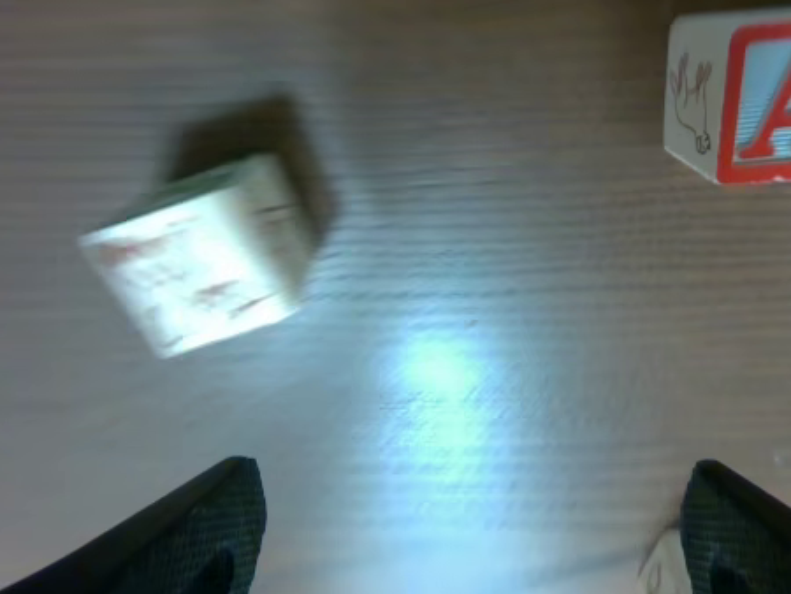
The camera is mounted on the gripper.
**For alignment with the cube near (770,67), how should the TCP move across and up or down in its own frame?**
55 mm to the right and 62 mm up.

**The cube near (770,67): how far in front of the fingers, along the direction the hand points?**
37 mm.

